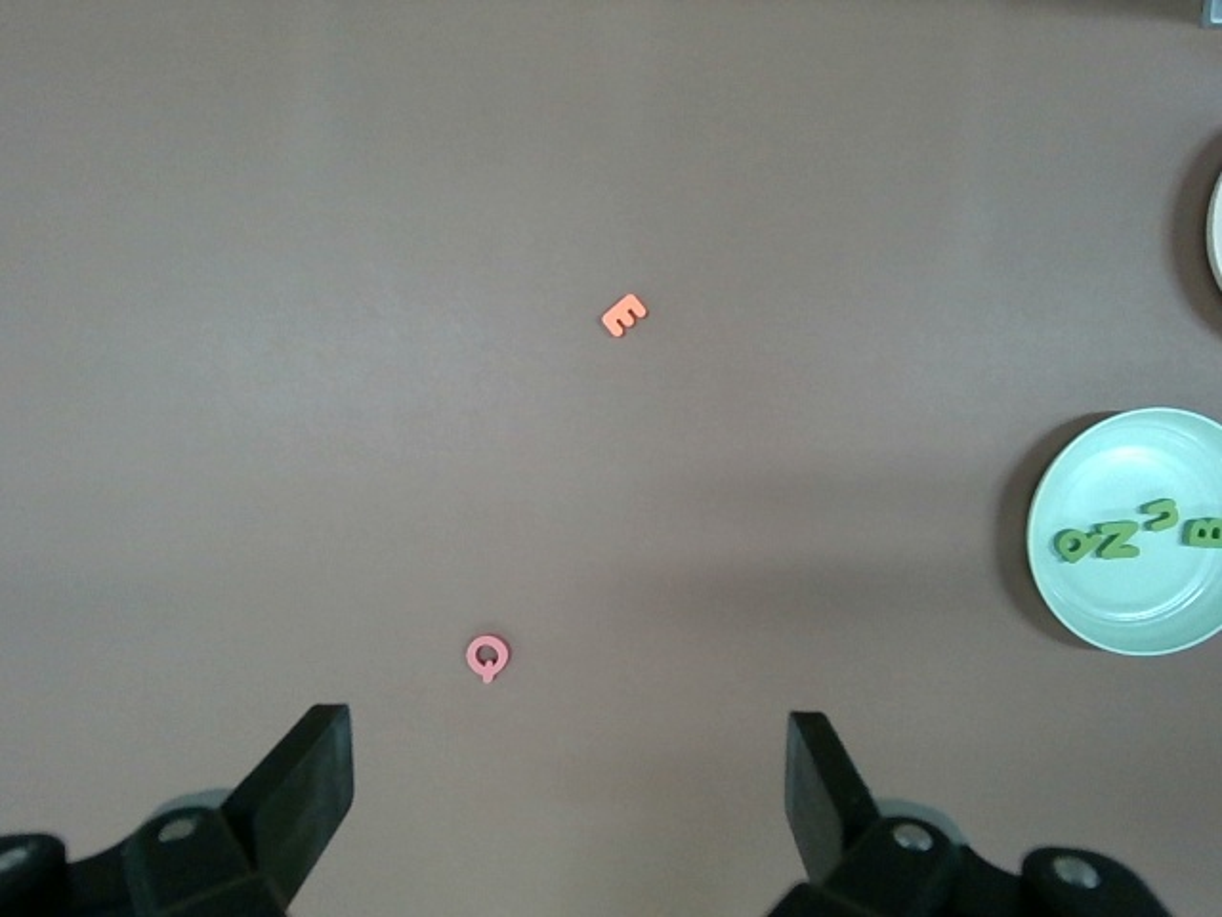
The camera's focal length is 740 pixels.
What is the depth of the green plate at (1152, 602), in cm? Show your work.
Physical span ≈ 19.3 cm
Opposite edges: (1124, 413), (1124, 652)
Span in pixels = 652 - 413 = 239 px
Distance from the camera = focal length * physical span / span in pixels = 740 * 19.3 / 239 = 59.8 cm
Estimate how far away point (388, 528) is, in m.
0.589
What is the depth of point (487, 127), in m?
0.569
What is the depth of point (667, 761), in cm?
60.9
